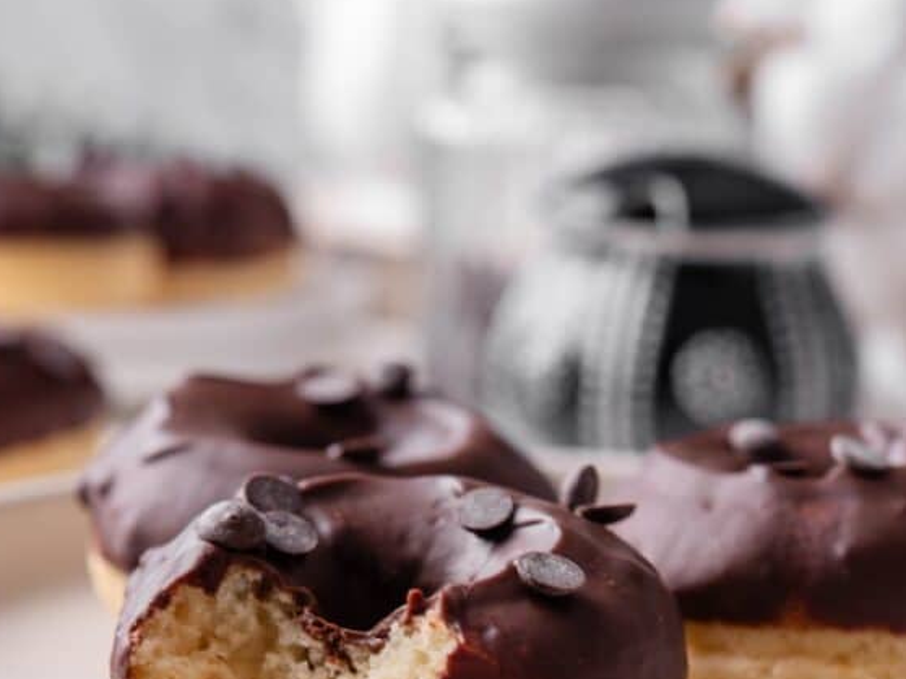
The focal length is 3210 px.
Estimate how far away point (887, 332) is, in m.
0.848
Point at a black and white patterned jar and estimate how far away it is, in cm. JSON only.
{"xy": [671, 311], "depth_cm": 66.9}
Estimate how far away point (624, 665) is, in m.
0.433
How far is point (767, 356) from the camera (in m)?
0.677
